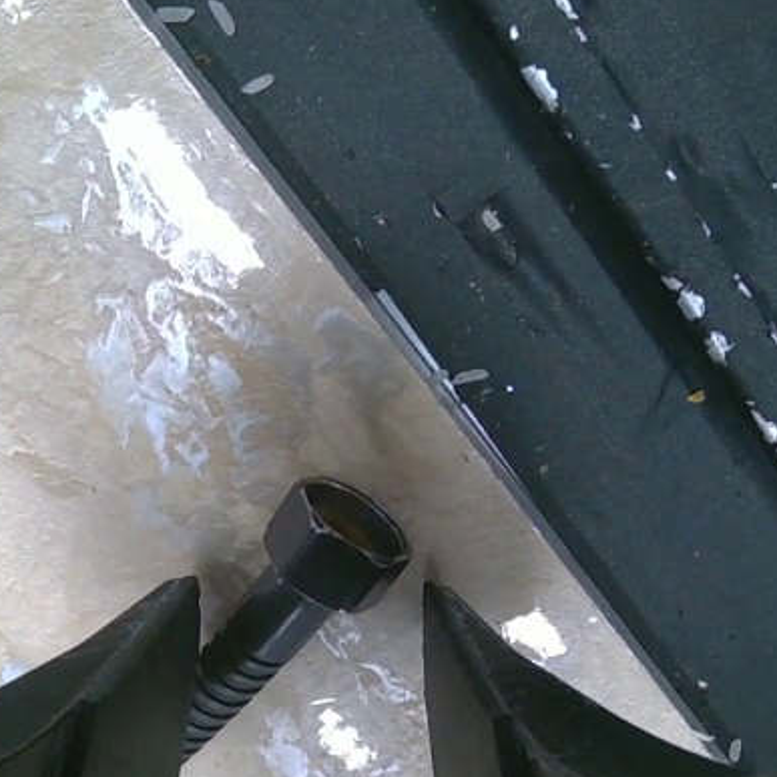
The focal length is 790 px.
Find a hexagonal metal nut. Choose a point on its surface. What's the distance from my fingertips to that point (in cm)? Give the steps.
Where the fingertips would meet: pixel (308, 601), depth ≈ 14.8 cm
Hexagonal metal nut: pixel (332, 545), depth ≈ 12.8 cm
Forward = object depth − fingertip depth = 12.8 − 14.8 = -2.0 cm
Right of the fingertips ≈ 0.5 cm
Down from the fingertips ≈ -1.3 cm
Distance = √(forward² + right² + down²) = √((-2.0)² + 0.5² + (-1.3)²) = 2.4 cm
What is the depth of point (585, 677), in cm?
15.4
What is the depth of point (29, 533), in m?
0.15
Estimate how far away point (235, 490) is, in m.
0.15
